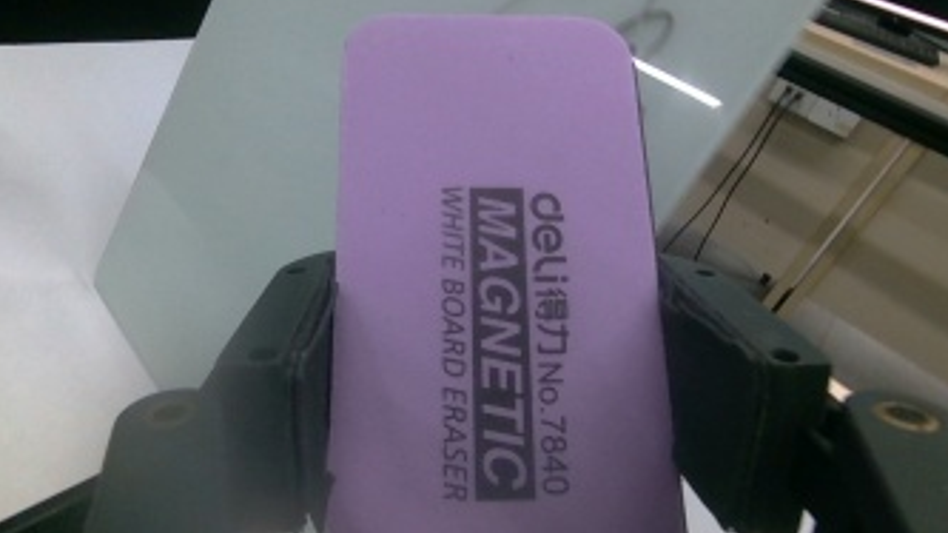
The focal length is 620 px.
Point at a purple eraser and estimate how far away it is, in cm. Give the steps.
Position in the image: (508, 497)
Opposite edges: (337, 310), (656, 310)
Size in pixels = 656 − 337 = 319 px
Physical size ≈ 4.6 cm
Distance = focal length × physical size ÷ size in pixels = 620 × 4.6 ÷ 319 = 8.9 cm
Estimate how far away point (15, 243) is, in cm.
31.8
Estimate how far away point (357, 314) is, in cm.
9.0
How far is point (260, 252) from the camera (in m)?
0.238
